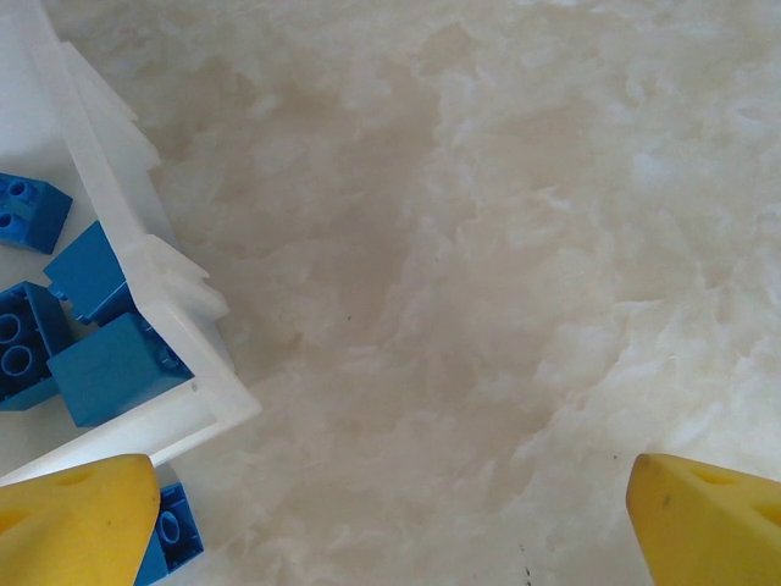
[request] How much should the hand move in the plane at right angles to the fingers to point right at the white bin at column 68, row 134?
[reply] 4.5 in to the left, 2.0 in up
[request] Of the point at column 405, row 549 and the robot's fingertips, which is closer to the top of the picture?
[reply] the robot's fingertips
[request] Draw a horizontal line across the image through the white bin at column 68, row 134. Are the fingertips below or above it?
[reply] below
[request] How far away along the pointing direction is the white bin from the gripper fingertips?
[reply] 4.3 in
